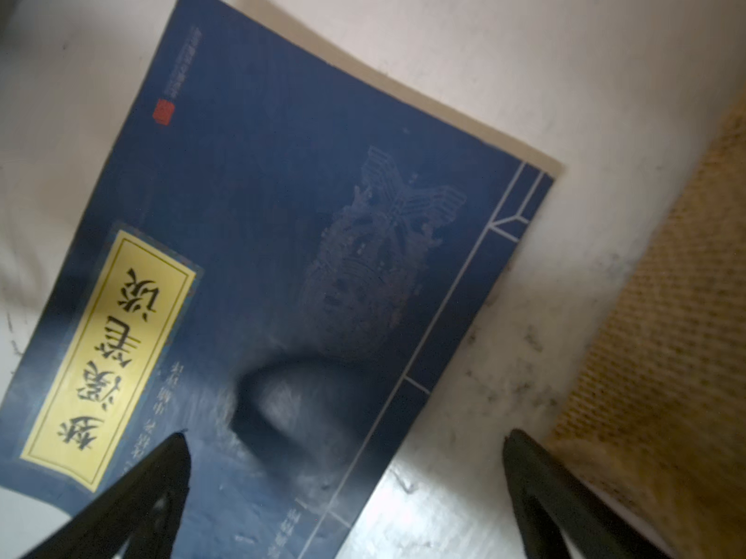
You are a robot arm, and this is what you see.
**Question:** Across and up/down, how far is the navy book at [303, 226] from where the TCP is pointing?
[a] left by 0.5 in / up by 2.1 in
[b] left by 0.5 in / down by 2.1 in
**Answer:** a

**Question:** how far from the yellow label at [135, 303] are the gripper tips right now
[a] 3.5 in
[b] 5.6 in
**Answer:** a

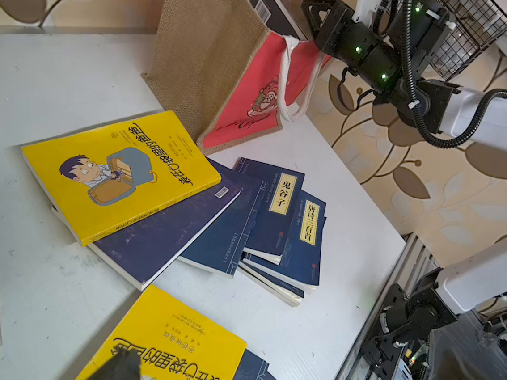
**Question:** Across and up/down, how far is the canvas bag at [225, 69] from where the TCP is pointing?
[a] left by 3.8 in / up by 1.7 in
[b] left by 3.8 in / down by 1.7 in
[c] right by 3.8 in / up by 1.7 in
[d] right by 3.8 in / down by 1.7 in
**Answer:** a

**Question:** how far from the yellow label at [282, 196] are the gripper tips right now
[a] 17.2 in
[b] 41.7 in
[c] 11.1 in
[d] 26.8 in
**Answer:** a

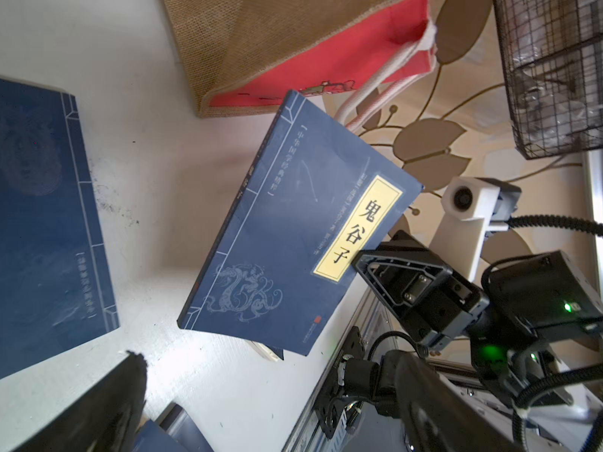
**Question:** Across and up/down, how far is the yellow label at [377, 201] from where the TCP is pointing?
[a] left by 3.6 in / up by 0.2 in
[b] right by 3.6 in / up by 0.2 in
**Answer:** b

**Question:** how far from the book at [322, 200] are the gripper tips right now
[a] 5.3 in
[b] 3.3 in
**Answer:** a

